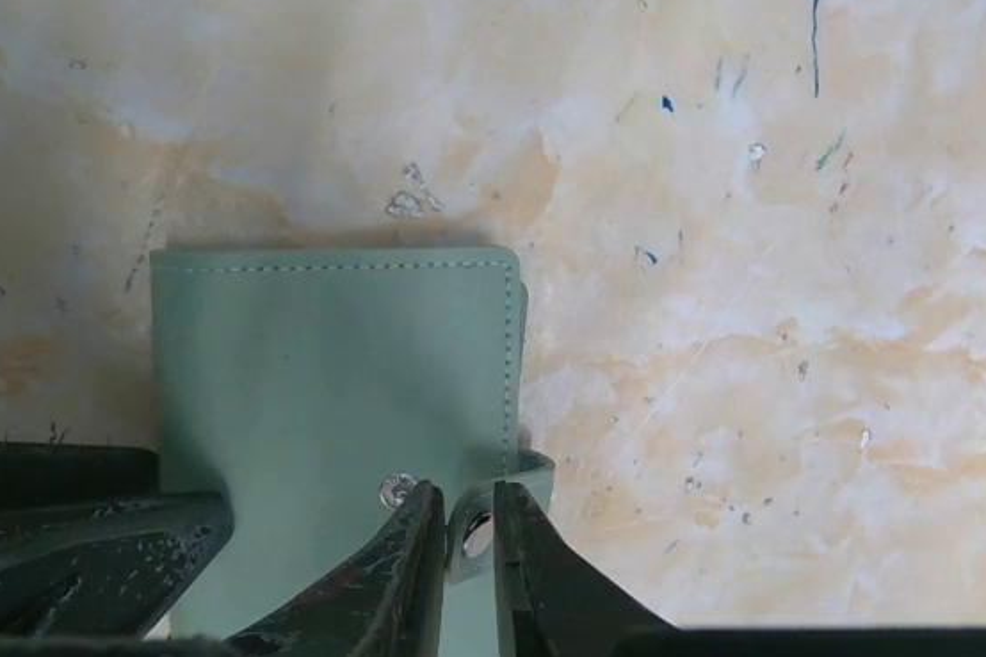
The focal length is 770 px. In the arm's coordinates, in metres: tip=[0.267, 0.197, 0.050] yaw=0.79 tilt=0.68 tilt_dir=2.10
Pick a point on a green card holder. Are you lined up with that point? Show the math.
Green card holder: pixel (342, 355)
Going straight down, the gripper lands at: (450, 455)
Offset right in the image ≈ -0.023 m
Offset up in the image ≈ 0.024 m
Image right, in the arm's axes = (cos(yaw), sin(yaw)) = (cos(0.79), sin(0.79)) = (0.704, 0.710)
Image up, in the arm's axes = (-sin(yaw), cos(yaw)) = (-0.710, 0.704)
Move = offset right × image right + offset up × image up = -0.023 × (0.704, 0.710) + 0.024 × (-0.710, 0.704) = (-0.033, 0.001) m
New position = tip + move = (0.267, 0.197) + (-0.033, 0.001) = (0.234, 0.198) m
Distance to move = √((-0.033)² + 0.001²) = 0.033 m
Lined up (within 0.02 m)? 0.033 ≥ 0.02, so no
